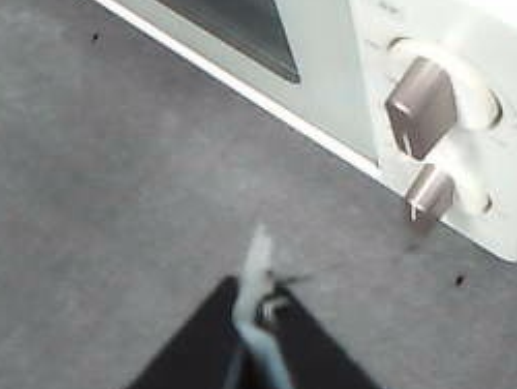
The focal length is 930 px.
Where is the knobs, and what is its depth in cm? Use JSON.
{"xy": [424, 106], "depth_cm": 25.1}
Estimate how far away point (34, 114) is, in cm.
46.1
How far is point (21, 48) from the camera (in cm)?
47.9
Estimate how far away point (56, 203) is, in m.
0.438
